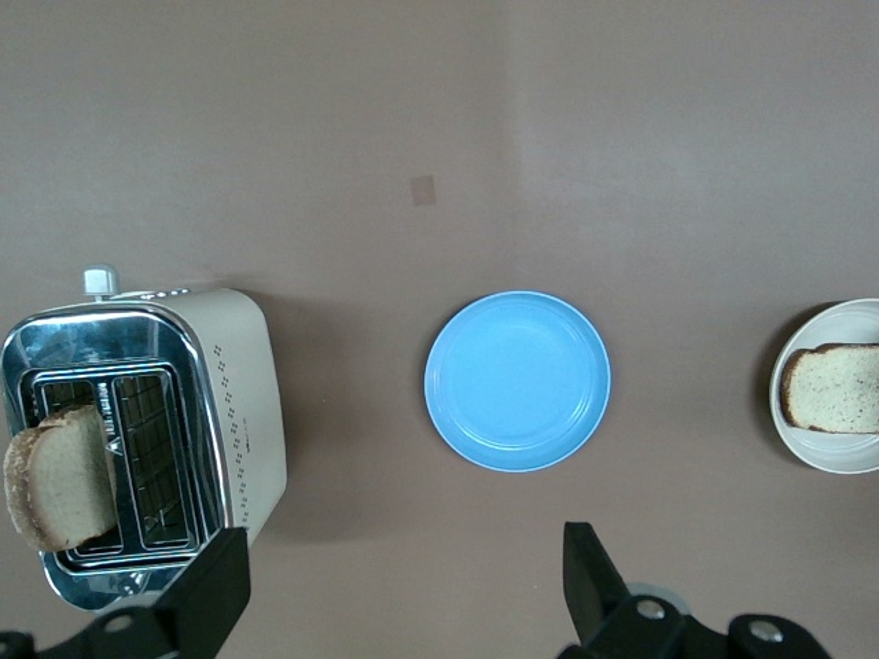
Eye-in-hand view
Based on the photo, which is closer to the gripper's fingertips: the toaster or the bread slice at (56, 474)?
The toaster.
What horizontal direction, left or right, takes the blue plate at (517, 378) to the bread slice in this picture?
Left.
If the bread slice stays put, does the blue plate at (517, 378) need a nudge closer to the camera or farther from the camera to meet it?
Closer.
